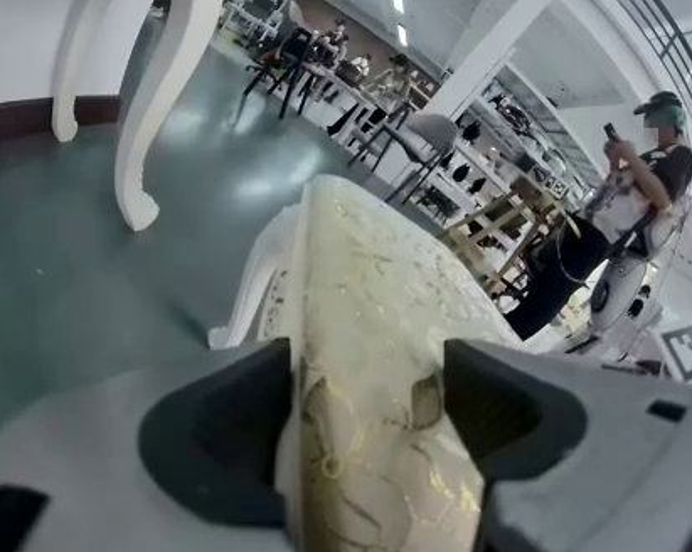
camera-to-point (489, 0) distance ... 1489 mm.
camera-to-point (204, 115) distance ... 973 mm.
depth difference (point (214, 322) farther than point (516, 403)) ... 434 mm.
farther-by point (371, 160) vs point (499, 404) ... 2040 mm.
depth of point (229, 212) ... 719 mm.
